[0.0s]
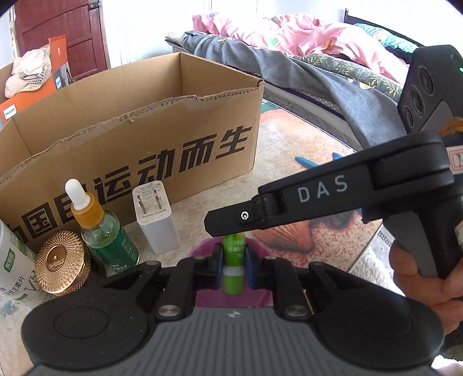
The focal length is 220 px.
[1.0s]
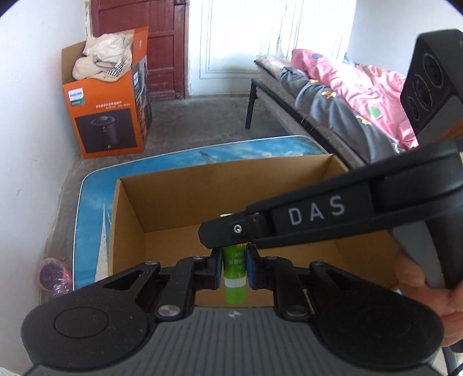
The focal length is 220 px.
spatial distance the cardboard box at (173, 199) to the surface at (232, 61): 180.0 cm
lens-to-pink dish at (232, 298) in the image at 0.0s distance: 14.3 cm
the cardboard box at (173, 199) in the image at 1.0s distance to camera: 28.1 cm
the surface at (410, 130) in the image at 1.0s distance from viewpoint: 49.3 cm
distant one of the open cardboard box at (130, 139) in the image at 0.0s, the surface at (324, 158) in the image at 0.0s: The surface at (324, 158) in the image at 0.0s
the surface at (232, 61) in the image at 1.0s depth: 162.4 cm
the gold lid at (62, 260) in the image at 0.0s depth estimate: 12.1 cm
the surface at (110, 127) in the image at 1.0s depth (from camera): 104.1 cm
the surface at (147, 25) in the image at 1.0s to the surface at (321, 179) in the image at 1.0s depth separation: 86.2 cm
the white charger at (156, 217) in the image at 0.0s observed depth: 15.1 cm
